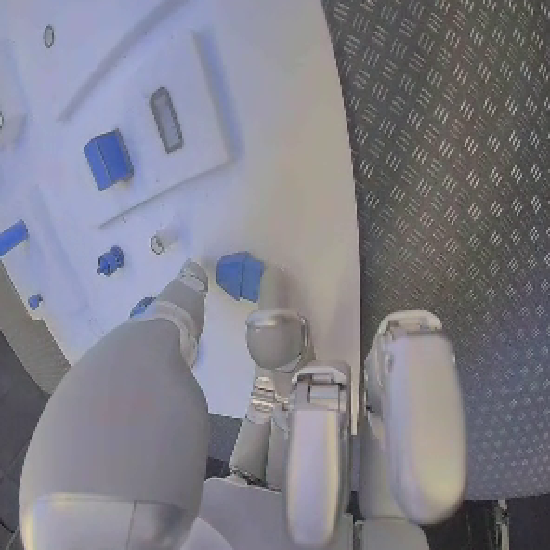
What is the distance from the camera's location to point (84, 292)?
0.170m

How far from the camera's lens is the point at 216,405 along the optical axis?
7.10 inches

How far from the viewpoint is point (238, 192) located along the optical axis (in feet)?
0.384

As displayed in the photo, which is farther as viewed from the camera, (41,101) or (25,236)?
(25,236)

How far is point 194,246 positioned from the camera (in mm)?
132

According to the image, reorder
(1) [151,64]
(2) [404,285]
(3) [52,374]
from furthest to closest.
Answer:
(3) [52,374], (2) [404,285], (1) [151,64]

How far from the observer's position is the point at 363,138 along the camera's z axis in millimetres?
102

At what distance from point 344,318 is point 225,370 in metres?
0.084

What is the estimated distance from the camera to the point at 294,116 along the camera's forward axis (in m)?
0.101

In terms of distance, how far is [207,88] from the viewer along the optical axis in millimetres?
95

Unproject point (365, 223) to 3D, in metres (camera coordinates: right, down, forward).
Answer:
(0.042, -0.020, 0.115)

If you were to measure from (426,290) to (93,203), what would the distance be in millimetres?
195

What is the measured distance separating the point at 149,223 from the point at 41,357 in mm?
345

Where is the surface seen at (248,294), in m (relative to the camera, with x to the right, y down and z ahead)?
(-0.014, 0.008, 0.127)

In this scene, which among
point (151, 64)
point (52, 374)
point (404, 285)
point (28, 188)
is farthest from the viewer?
point (52, 374)

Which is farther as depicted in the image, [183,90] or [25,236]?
[25,236]

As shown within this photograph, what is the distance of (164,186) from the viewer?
115 millimetres

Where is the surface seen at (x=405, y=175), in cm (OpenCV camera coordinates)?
(5.7, -3.6, 10.3)

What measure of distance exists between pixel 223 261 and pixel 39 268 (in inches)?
7.37

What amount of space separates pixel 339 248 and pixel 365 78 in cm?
6.0

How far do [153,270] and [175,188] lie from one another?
0.157 ft

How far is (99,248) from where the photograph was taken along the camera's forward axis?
0.487ft
